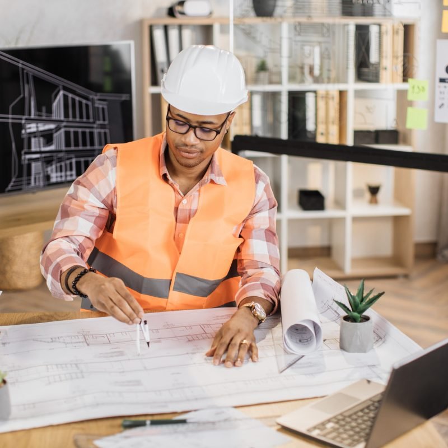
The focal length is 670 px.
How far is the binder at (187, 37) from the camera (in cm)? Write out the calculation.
Edge pixels: (185, 25), (185, 48)
Real size ≈ 13.9 cm
Size in the image = 48 - 25 = 23 px
Distance = focal length · real size / size in the image = 670 · 13.9 / 23 = 404.9 cm
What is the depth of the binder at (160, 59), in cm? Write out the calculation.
Edge pixels: (153, 25), (160, 84)
Real size ≈ 35.7 cm
Size in the image = √((160 - 153)² + (84 - 25)²) = 59 px
Distance = focal length · real size / size in the image = 670 · 35.7 / 59 = 405.4 cm
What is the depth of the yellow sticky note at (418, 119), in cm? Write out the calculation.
Edge pixels: (416, 107), (416, 129)
Real size ≈ 9.7 cm
Size in the image = 129 - 107 = 22 px
Distance = focal length · real size / size in the image = 670 · 9.7 / 22 = 295.4 cm
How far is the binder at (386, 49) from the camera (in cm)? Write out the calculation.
Edge pixels: (386, 23), (386, 83)
Real size ≈ 28.0 cm
Size in the image = 83 - 23 = 60 px
Distance = focal length · real size / size in the image = 670 · 28.0 / 60 = 312.7 cm
